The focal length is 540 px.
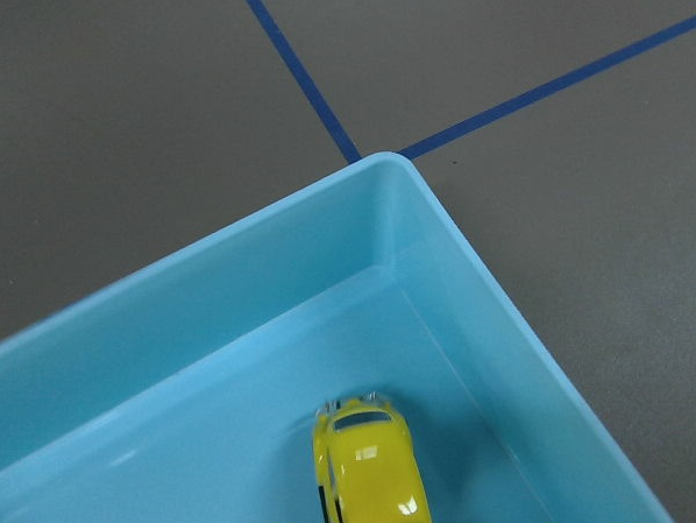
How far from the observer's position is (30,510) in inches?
10.89

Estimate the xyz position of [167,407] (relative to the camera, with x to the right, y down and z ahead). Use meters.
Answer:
(-0.099, 0.080, 0.295)

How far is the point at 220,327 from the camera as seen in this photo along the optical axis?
28.7cm

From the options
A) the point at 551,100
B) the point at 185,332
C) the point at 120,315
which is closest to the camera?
the point at 120,315

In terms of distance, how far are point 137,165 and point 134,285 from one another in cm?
16.5

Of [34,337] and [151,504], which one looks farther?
[151,504]

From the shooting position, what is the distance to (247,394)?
0.975 ft

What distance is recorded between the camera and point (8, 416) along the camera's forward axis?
0.248 metres

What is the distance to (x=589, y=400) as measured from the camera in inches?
11.67

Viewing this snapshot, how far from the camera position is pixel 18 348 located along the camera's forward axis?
0.215 metres

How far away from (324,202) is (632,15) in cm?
31.9

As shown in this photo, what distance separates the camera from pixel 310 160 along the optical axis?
0.359 meters

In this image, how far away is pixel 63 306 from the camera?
0.324m

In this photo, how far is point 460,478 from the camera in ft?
0.915

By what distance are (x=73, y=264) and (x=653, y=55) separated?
0.424 m

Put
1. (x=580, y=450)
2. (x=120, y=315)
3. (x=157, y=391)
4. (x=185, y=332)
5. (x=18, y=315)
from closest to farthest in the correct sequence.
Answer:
(x=580, y=450) < (x=120, y=315) < (x=185, y=332) < (x=157, y=391) < (x=18, y=315)

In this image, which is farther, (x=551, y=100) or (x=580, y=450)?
(x=551, y=100)

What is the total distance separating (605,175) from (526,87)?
0.084 m

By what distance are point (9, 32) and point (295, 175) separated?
0.850 feet

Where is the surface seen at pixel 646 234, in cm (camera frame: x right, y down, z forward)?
(18.6, -1.7, 33.3)

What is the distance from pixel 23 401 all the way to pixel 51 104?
9.14 inches

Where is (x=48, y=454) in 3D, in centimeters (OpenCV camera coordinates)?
(-15.9, 10.2, 28.6)

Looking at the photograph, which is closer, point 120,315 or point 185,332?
point 120,315
